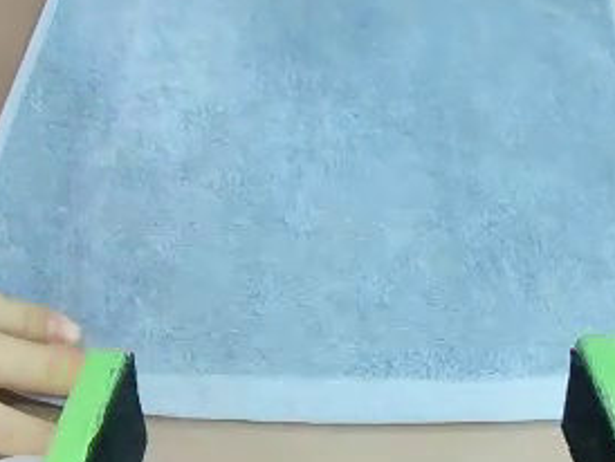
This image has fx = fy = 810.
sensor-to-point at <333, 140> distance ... 391 mm
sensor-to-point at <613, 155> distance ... 400 mm
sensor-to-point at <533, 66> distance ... 432 mm
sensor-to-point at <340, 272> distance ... 351 mm
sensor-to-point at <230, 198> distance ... 368 mm
